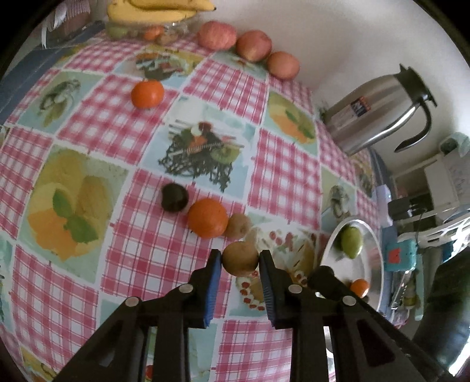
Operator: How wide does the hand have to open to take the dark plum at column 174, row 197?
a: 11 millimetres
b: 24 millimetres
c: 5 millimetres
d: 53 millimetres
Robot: b
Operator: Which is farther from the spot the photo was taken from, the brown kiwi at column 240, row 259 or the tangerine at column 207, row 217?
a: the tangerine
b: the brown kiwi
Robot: a
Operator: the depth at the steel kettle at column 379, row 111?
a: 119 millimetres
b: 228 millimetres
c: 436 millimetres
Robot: b
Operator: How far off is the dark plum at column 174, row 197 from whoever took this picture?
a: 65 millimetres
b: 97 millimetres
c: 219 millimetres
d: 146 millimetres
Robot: d
